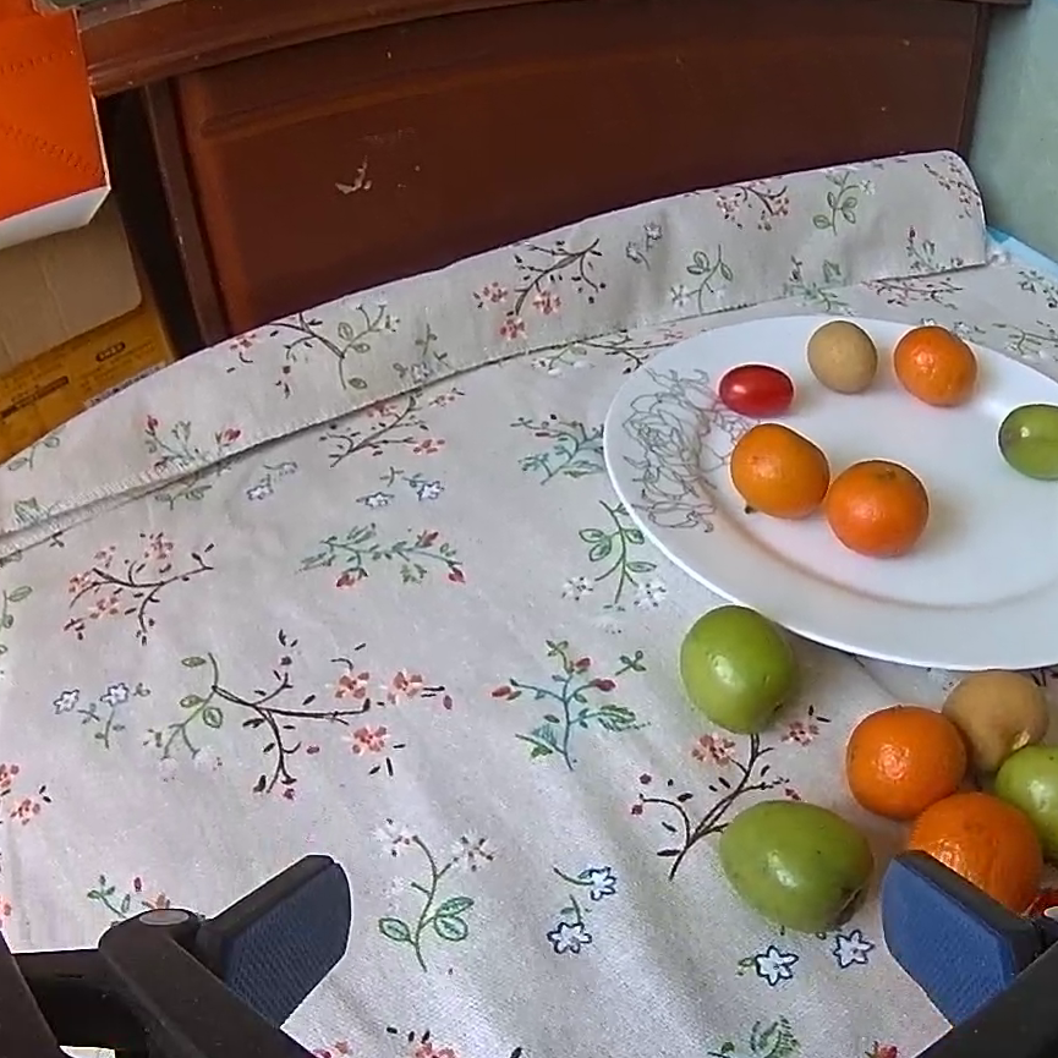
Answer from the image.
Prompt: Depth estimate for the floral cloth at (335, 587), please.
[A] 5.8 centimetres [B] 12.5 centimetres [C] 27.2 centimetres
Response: C

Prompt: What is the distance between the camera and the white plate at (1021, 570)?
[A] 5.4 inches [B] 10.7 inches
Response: B

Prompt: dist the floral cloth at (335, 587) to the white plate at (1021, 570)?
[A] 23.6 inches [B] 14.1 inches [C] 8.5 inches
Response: C

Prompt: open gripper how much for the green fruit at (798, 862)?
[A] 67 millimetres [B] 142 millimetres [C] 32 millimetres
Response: C

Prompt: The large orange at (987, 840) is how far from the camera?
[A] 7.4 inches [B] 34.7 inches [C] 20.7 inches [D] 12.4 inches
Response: A

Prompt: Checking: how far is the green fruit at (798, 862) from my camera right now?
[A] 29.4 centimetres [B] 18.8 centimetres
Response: B

